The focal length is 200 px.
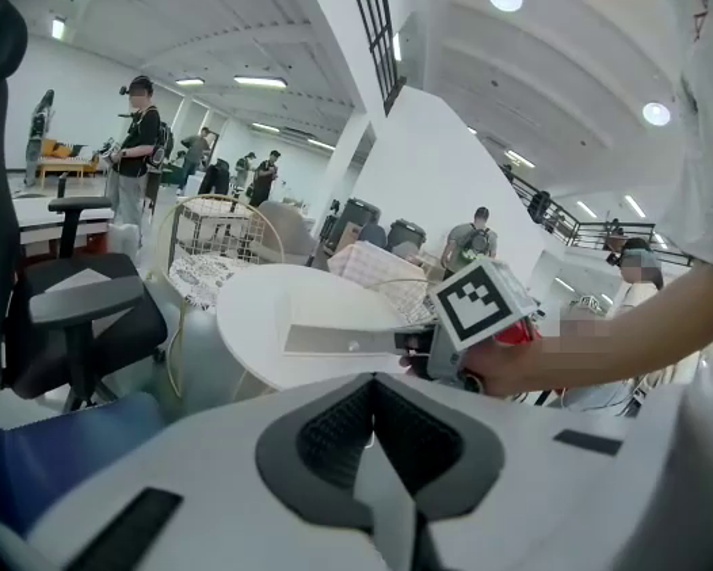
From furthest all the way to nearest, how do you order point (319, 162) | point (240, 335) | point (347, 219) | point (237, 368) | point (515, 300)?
point (319, 162) > point (347, 219) > point (237, 368) > point (240, 335) > point (515, 300)

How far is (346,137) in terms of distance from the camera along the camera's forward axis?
2.785 m

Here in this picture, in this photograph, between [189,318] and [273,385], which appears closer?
[273,385]

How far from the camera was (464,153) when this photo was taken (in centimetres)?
309.7

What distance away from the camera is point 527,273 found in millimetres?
3330

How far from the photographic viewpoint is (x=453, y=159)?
10.431ft

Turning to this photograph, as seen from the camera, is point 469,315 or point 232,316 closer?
point 469,315

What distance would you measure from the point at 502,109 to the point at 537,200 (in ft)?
9.473

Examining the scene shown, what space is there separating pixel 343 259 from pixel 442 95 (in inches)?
277.48

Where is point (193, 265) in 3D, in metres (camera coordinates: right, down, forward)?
(-0.654, -0.073, 0.708)

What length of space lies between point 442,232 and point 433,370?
12.665ft

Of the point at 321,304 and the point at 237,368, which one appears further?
the point at 237,368

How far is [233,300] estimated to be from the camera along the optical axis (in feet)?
1.288

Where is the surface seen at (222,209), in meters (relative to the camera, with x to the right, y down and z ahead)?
(-1.200, -0.659, 1.600)

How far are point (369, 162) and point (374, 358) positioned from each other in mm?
4082

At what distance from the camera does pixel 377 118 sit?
2997 mm

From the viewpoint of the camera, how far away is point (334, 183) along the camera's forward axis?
3.007 metres

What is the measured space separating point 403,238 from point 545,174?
7.278 metres

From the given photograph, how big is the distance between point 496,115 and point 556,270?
5.316 meters

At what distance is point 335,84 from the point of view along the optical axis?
2.419 metres

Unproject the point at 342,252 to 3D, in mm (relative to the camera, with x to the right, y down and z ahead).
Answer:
(-106, -239, 1488)

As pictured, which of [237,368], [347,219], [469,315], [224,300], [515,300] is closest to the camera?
[515,300]

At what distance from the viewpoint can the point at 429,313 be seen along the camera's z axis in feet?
6.662
